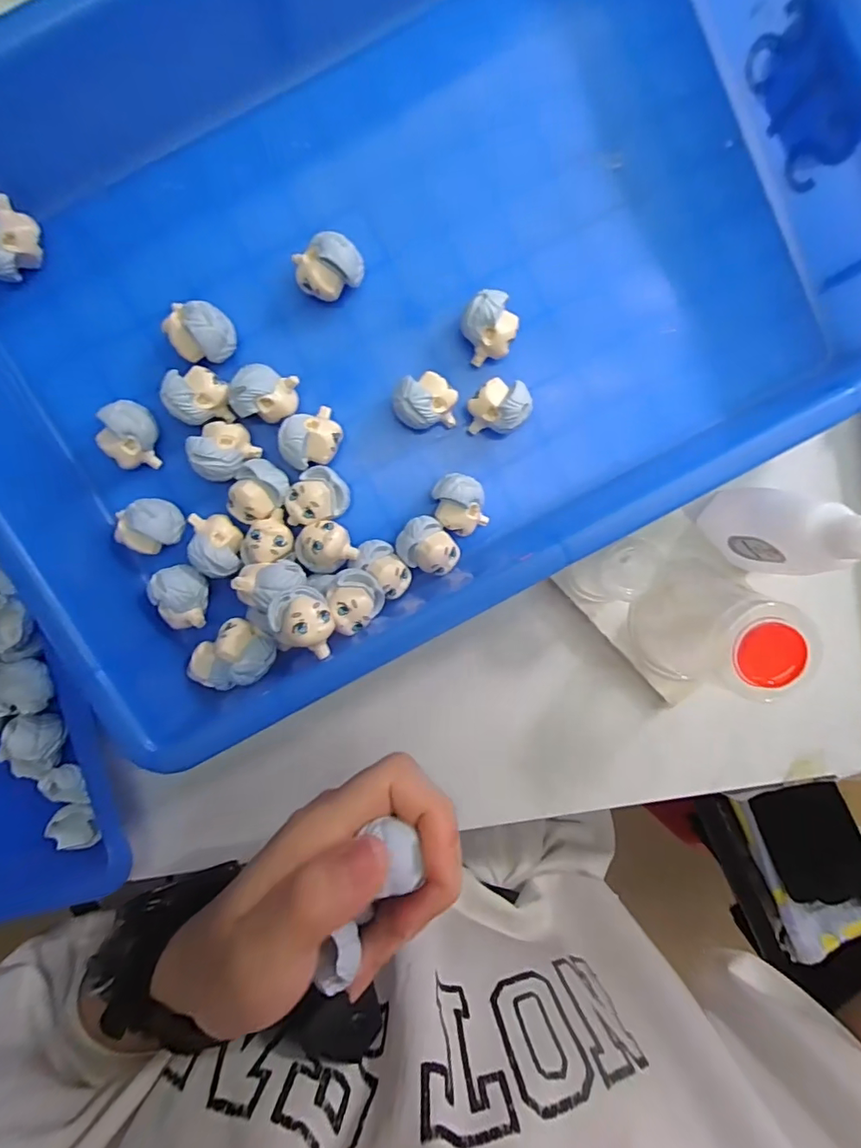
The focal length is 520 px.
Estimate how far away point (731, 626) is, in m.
0.205
